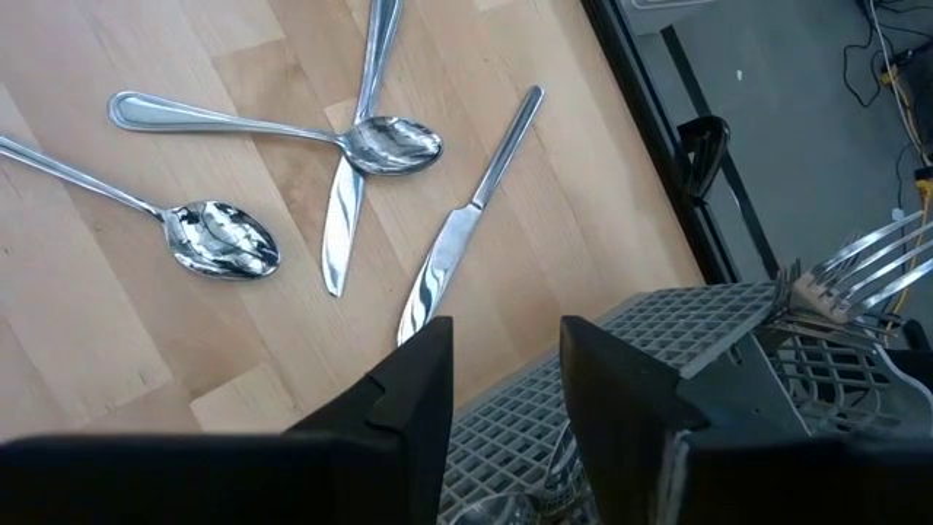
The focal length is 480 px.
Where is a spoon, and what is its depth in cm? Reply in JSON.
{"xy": [389, 146], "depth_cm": 28.6}
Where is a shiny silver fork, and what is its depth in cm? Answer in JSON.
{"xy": [837, 293], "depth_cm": 22.0}
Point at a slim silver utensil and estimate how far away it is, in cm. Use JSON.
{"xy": [448, 248], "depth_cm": 31.7}
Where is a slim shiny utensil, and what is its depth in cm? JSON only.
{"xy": [344, 203], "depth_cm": 29.3}
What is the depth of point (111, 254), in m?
0.24
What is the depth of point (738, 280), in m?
0.40
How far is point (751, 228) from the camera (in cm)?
172.5
